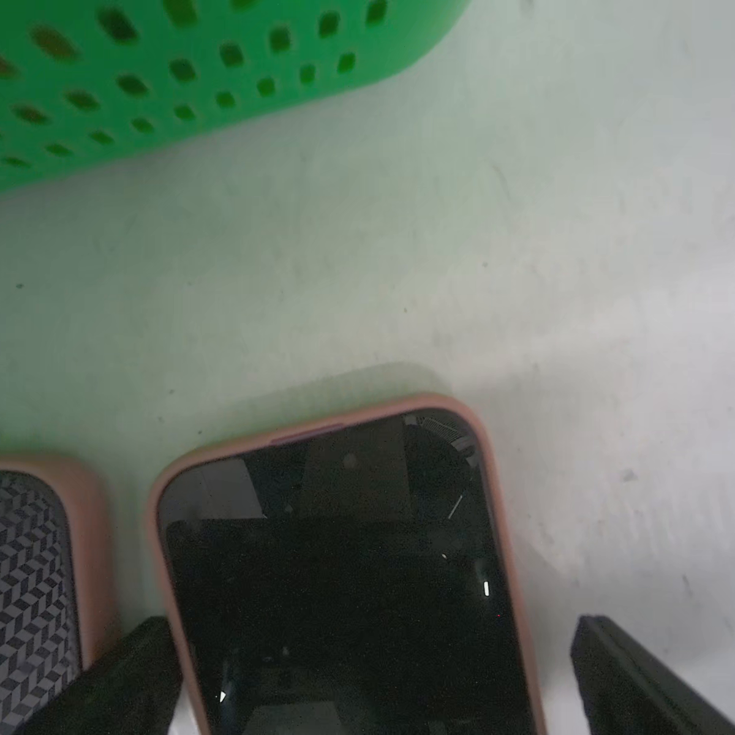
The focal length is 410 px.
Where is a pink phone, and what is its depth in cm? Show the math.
Position in the image: (329, 531)
Edges: (171, 626), (512, 558)
Span in pixels = √((512 - 171)² + (626 - 558)²) = 348 px
Physical span ≈ 7.5 cm
Distance from the camera = focal length · physical span / span in pixels = 410 · 7.5 / 348 = 8.8 cm
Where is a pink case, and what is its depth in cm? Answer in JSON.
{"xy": [64, 473], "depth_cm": 8.7}
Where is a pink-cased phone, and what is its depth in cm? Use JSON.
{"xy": [419, 402], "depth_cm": 8.8}
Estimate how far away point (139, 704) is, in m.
0.08
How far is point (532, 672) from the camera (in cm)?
9.3
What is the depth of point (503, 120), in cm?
9.4
